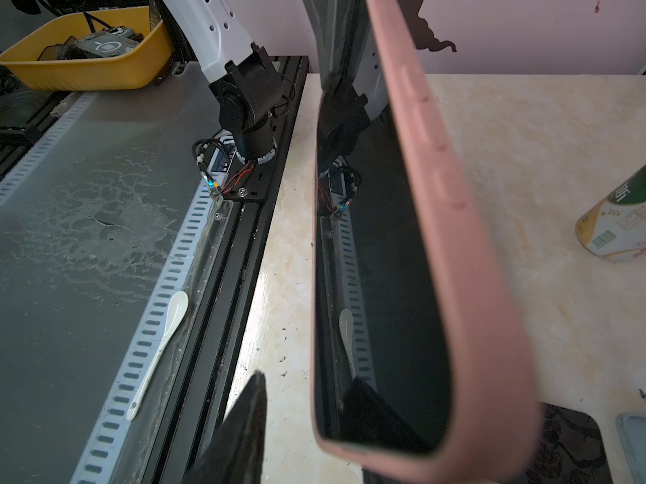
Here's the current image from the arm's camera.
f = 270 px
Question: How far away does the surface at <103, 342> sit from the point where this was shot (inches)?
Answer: about 12.4 in

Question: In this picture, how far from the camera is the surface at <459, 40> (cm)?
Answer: about 58.1 cm

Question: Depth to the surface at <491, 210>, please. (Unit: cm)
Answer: about 39.7 cm

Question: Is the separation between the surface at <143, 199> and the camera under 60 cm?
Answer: yes

